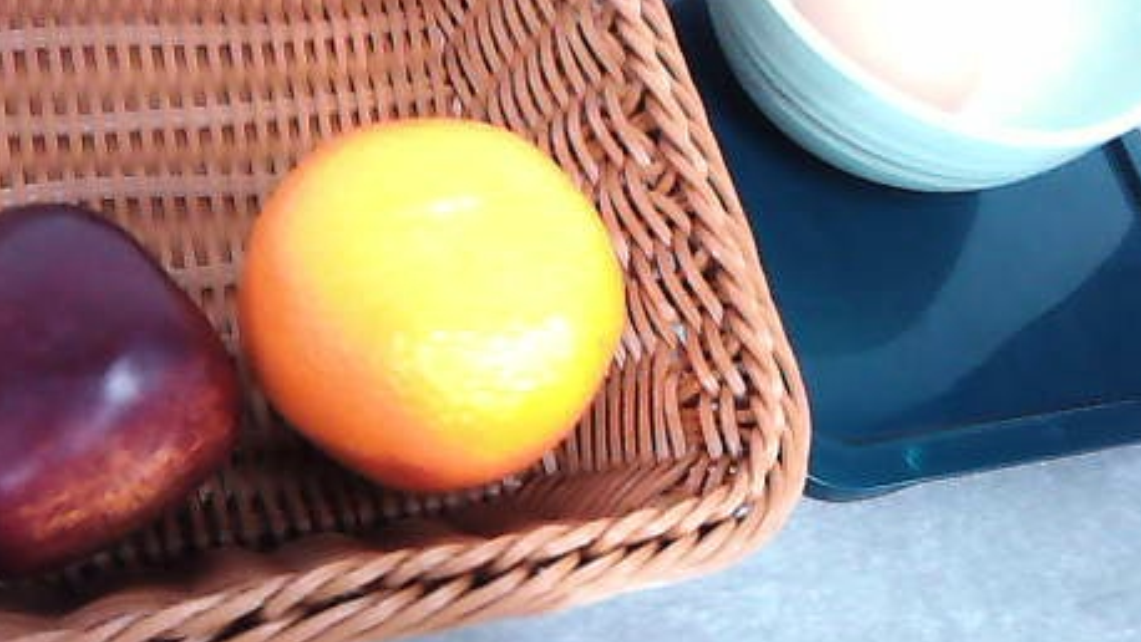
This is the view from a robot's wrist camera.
**Question:** Give the 3D distance separating the dark purple fruit located at (36, 394) and the orange fruit located at (434, 287).
**Answer:** A straight line from the dark purple fruit located at (36, 394) to the orange fruit located at (434, 287) would be 70 millimeters long.

**Question:** Can I get the width of the orange fruit located at (434, 287)?
**Answer:** Side to side, the width of the orange fruit located at (434, 287) is about 73 millimeters.

**Question:** Can you tell how far the dark purple fruit located at (36, 394) is from the camera?
**Answer:** The dark purple fruit located at (36, 394) is at a depth of 184 millimeters.

**Question:** Let me know the depth of the orange fruit located at (434, 287).
**Answer:** The distance between the camera and the orange fruit located at (434, 287) comes out to 207 millimeters.

